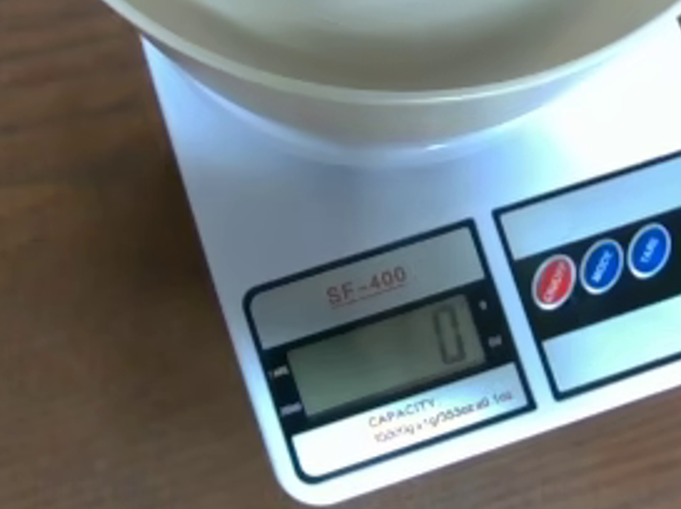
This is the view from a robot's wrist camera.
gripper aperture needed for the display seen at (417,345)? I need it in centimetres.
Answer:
2.0 centimetres wide.
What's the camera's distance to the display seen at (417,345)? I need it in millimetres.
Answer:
Looks like 222 millimetres.
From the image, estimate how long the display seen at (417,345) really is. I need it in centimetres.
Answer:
It's 5.1 centimetres long.
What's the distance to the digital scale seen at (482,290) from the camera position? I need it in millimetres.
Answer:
It's about 224 millimetres away.
